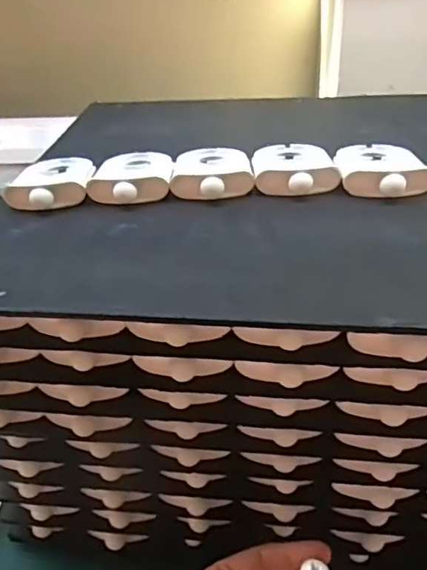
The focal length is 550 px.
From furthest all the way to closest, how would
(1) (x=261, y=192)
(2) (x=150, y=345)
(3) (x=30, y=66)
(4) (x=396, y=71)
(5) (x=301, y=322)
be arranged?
(3) (x=30, y=66) → (4) (x=396, y=71) → (1) (x=261, y=192) → (2) (x=150, y=345) → (5) (x=301, y=322)

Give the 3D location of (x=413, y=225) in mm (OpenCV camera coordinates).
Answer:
(123, -37, 342)

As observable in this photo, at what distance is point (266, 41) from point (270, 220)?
140.5 centimetres

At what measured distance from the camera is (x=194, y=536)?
428 mm

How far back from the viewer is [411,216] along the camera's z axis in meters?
0.351

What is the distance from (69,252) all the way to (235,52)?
56.70 inches

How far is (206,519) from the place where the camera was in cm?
39.0

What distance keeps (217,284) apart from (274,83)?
4.898ft

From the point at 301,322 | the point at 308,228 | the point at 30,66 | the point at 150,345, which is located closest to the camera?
the point at 301,322

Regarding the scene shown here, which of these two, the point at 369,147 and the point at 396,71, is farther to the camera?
the point at 396,71

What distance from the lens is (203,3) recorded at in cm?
154.7

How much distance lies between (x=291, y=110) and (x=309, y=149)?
0.129 meters

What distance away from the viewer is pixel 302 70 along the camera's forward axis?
1.621 m

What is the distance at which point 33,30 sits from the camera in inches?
73.96

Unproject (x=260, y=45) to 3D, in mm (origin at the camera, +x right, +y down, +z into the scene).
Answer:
(138, -704, 1591)

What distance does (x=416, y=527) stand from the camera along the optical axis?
41.5cm

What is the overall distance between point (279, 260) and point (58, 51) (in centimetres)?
195.8

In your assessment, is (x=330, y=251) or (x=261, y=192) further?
(x=261, y=192)

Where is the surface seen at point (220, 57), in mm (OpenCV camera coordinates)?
(20, -687, 1635)

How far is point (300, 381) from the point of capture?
0.303 meters

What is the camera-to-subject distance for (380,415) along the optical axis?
1.040 ft

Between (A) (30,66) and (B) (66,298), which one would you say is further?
(A) (30,66)

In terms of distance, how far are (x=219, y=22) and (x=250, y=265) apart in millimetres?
1443
